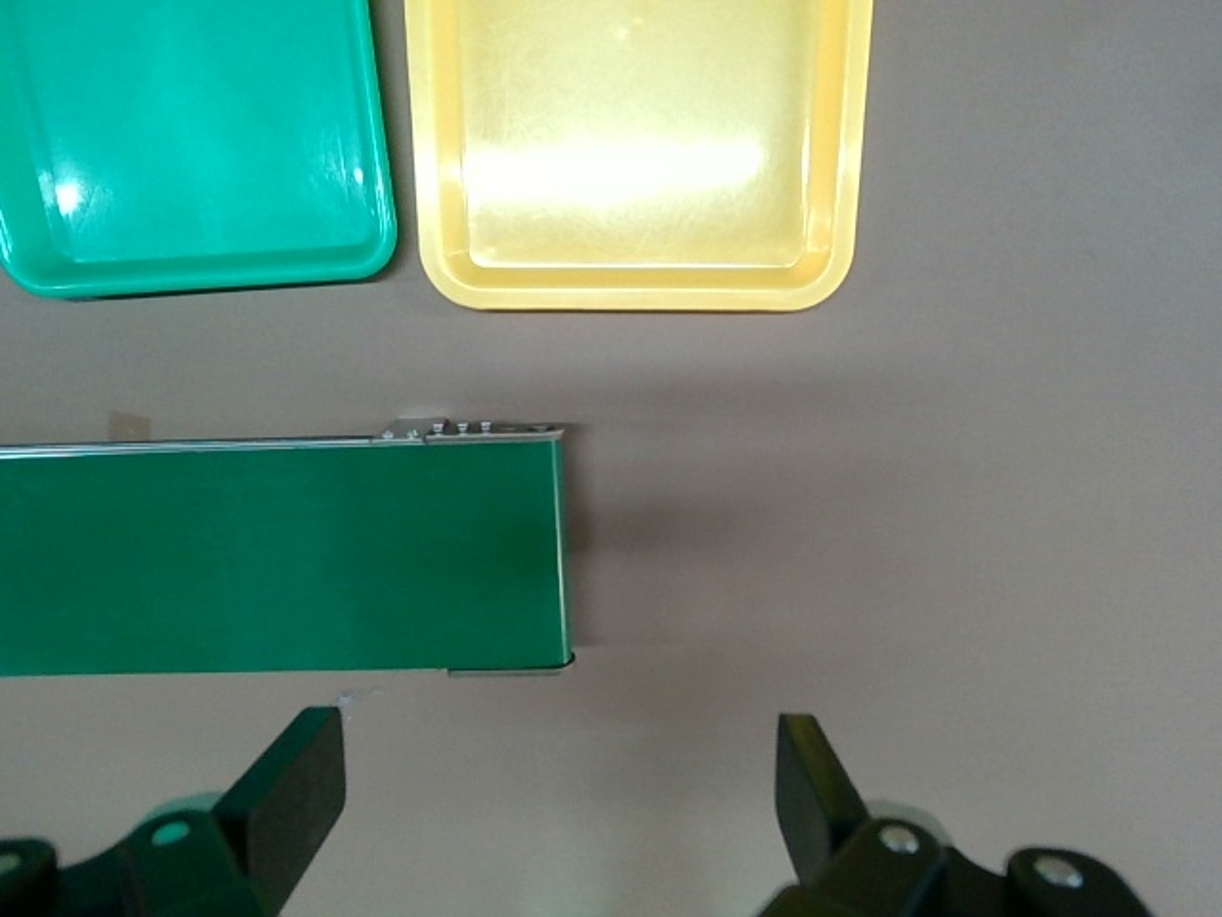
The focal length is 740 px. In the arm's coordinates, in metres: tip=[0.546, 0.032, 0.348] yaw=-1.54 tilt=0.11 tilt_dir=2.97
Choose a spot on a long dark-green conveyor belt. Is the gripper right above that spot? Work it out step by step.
Long dark-green conveyor belt: at (289, 554)
Spot straight below the gripper: (606, 432)
Error right in the image: about -0.198 m
Error up in the image: about -0.064 m
Image right, in the arm's axes = (cos(yaw), sin(yaw)) = (cos(-1.54), sin(-1.54)) = (0.031, -1.000)
Image up, in the arm's axes = (-sin(yaw), cos(yaw)) = (1.000, 0.031)
Move = error right * image right + error up * image up = -0.198 * (0.031, -1.000) + (-0.064) * (1.000, 0.031) = (-0.070, 0.196) m
New position = tip + move = (0.546, 0.032) + (-0.070, 0.196) = (0.476, 0.228) m
Distance to move = sqrt((-0.070)^2 + 0.196^2) = 0.208 m
Lined up (within 0.02 m)? 0.208 >= 0.02, so no
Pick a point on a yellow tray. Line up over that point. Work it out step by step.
Yellow tray: at (631, 155)
Spot straight below the gripper: (606, 432)
Error right in the image: about 0.017 m
Error up in the image: about 0.178 m
Image right, in the arm's axes = (cos(yaw), sin(yaw)) = (cos(-1.54), sin(-1.54)) = (0.031, -1.000)
Image up, in the arm's axes = (-sin(yaw), cos(yaw)) = (1.000, 0.031)
Move = error right * image right + error up * image up = 0.017 * (0.031, -1.000) + 0.178 * (1.000, 0.031) = (0.179, -0.011) m
New position = tip + move = (0.546, 0.032) + (0.179, -0.011) = (0.725, 0.021) m
Distance to move = sqrt(0.179^2 + (-0.011)^2) = 0.179 m
Lined up before moving (within 0.02 m)? 0.179 >= 0.02, so no
